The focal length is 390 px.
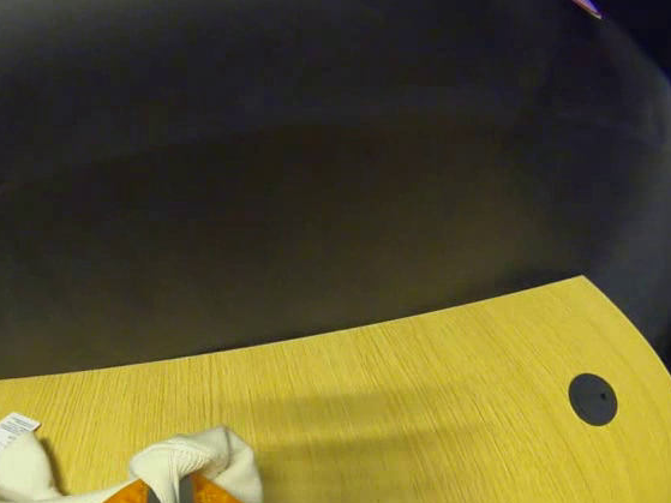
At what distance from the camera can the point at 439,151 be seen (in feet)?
0.877

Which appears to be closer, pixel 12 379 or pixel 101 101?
pixel 101 101

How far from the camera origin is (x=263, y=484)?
0.191m

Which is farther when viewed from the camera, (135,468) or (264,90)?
(264,90)

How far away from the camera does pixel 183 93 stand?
193mm

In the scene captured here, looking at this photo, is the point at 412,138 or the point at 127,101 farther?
the point at 412,138

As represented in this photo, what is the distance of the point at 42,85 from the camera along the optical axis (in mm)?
158

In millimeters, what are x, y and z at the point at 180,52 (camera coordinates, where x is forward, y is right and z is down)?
(180, -70, -130)

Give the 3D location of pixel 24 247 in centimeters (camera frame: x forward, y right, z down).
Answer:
(20.1, -20.7, -1.1)

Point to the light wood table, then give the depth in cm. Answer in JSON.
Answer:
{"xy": [421, 474], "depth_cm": 20.4}

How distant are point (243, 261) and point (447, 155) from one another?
0.574 ft

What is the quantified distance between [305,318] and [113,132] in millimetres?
218

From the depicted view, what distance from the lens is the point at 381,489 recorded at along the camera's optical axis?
0.635 ft

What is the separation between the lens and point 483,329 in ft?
1.114

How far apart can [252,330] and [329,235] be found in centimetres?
11.1

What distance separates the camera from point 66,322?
243mm

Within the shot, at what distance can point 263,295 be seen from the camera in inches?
11.43

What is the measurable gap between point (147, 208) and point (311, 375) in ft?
0.595
